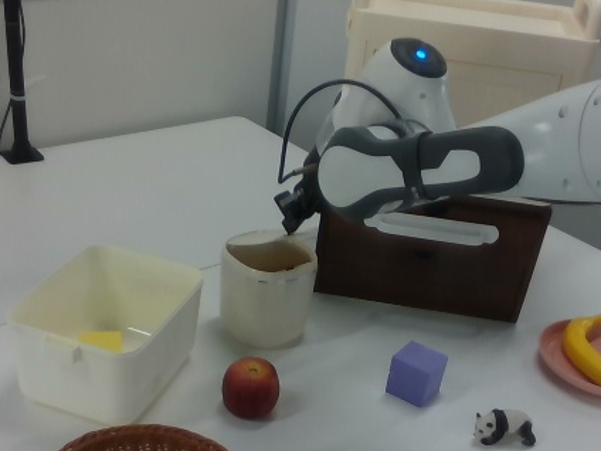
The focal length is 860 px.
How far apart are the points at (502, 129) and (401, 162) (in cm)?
11.0
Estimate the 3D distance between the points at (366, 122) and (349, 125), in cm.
3.0
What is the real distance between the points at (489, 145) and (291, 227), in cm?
48.0
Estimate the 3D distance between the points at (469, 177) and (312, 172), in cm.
33.3
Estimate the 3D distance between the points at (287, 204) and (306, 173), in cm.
5.1
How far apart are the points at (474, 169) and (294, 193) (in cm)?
37.7
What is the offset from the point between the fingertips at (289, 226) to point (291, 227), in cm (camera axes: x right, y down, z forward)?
0.2, 0.4, -1.5
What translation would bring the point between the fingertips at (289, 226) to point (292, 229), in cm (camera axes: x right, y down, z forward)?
0.4, 0.6, -1.5
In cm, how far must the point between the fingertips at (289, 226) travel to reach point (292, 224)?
2.0
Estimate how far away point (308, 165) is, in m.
1.119
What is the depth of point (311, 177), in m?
1.117
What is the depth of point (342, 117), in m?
1.031
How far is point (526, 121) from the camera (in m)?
0.781
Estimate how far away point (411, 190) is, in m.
0.864
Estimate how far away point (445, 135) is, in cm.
83.0
